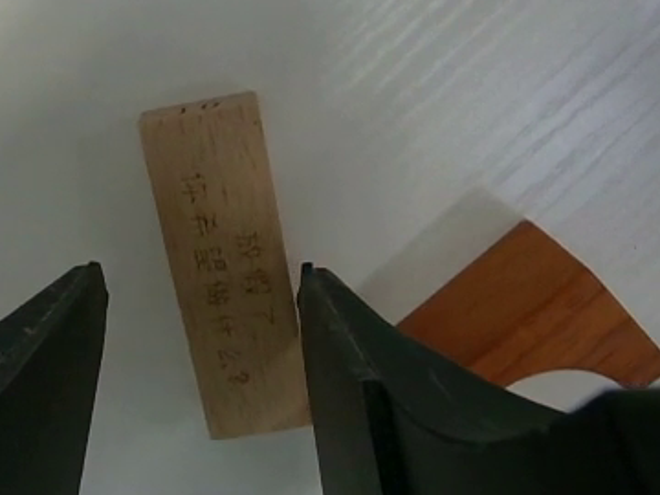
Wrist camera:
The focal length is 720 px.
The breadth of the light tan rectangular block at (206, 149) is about 0.024 metres.
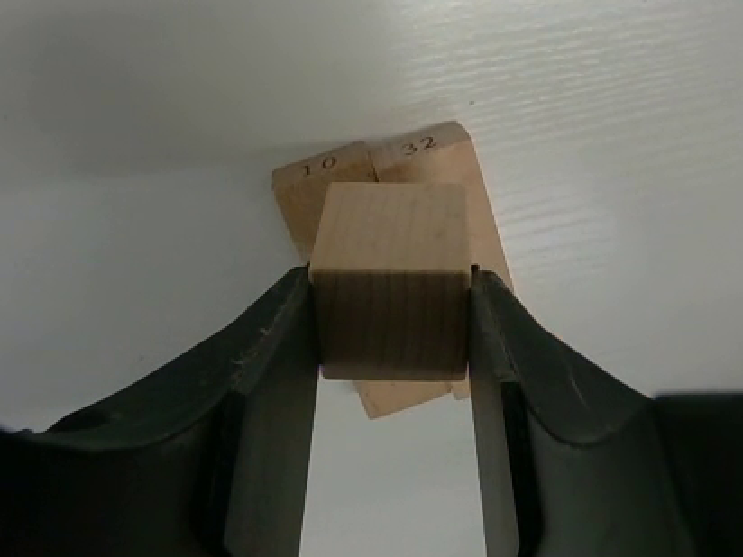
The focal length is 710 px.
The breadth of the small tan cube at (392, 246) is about 0.029 metres.
